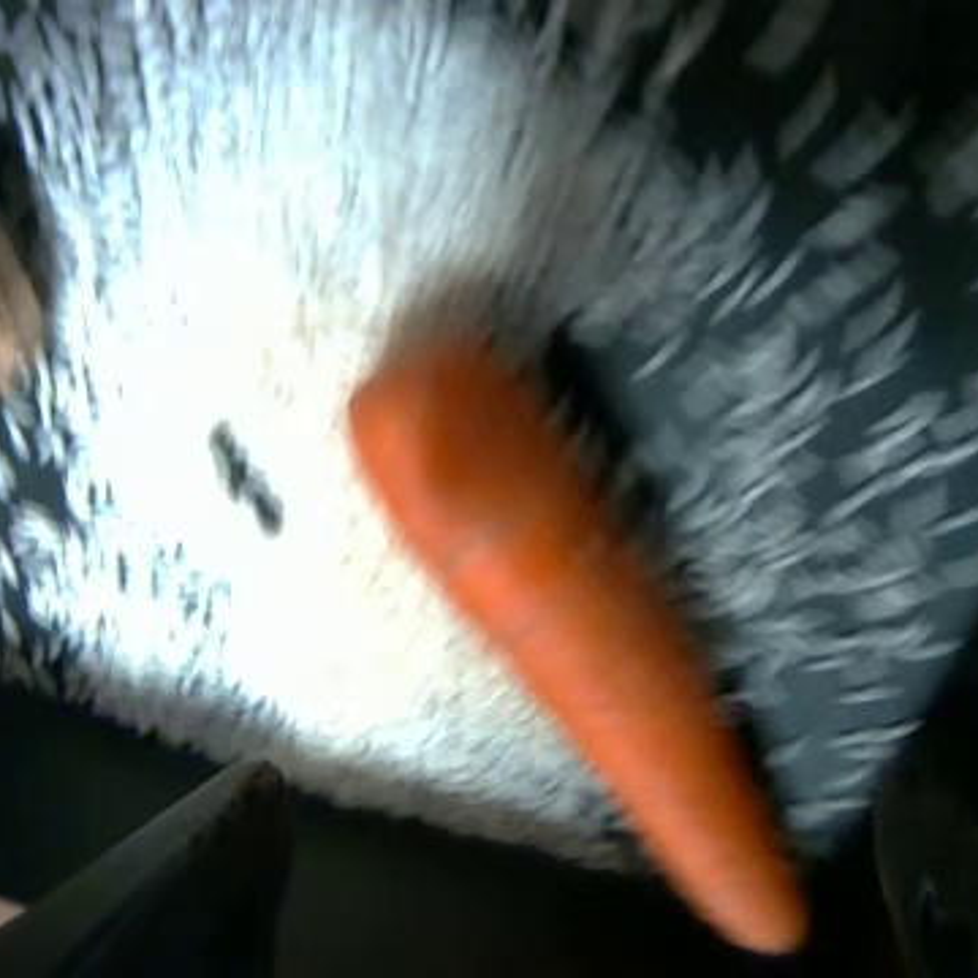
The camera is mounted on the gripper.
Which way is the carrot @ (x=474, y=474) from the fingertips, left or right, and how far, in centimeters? 1.6 cm to the left.
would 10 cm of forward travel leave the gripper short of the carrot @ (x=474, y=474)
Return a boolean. False
